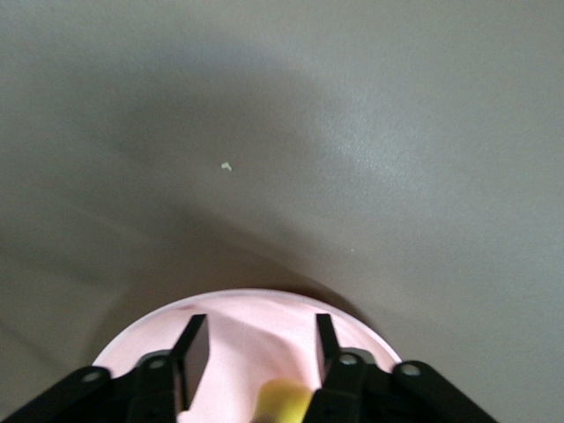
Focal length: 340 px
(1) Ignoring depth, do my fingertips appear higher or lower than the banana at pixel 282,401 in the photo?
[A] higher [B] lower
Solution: A
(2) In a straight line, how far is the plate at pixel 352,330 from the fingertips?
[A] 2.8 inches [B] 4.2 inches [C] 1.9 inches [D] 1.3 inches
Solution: C
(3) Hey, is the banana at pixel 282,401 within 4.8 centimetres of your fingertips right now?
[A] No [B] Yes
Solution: B
